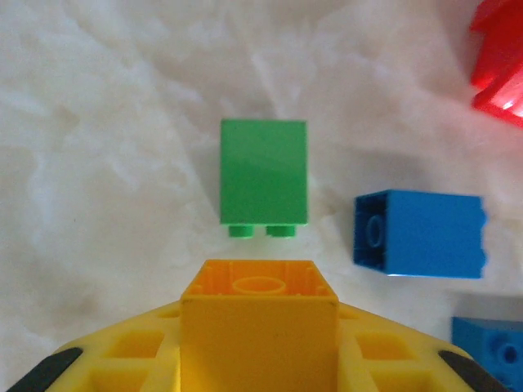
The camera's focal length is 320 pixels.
Determine whether the blue lego at (411, 233) is narrower than 1.3 centimeters.
Nope
Which is the far one, the green lego at (264, 151) or the yellow lego at (255, 326)?
The green lego
In the real world, how wide is the green lego at (264, 151) (cm)?
Approx. 3.1 centimeters
